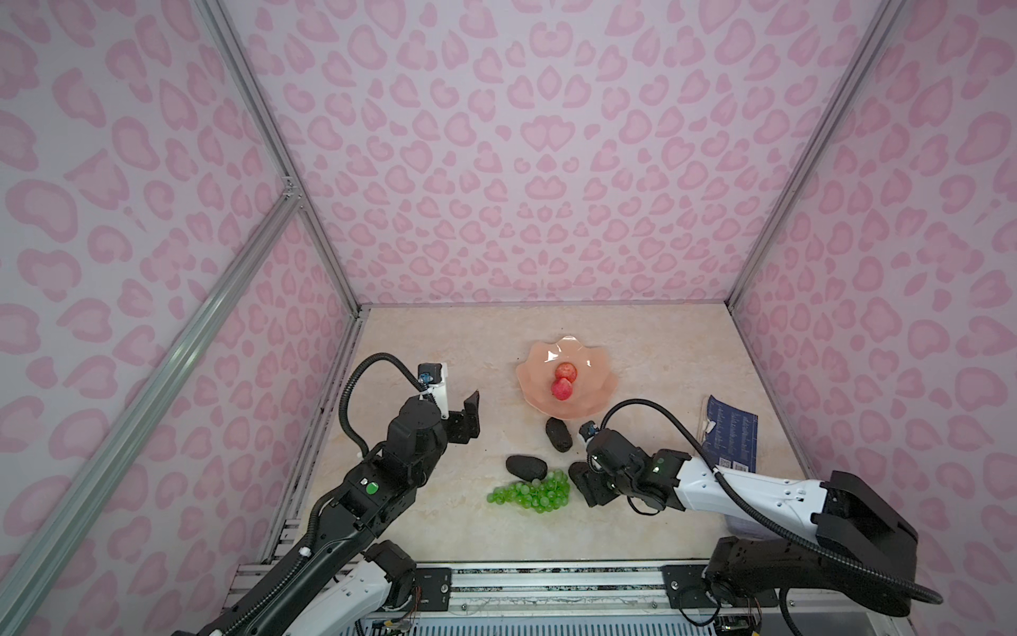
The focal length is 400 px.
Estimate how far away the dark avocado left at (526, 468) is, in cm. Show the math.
Edges: (506, 463), (547, 473)
True span ~ 9.4 cm
Apparent span = sqrt((547 - 506)**2 + (473 - 463)**2) = 42 px
Depth = focal length * true span / apparent span = 400 * 9.4 / 42 = 89.5 cm
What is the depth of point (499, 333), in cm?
117.1
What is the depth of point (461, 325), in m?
1.189
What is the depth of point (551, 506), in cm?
80.6
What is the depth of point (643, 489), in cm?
61.6
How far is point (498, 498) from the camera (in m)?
0.845
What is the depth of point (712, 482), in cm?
54.5
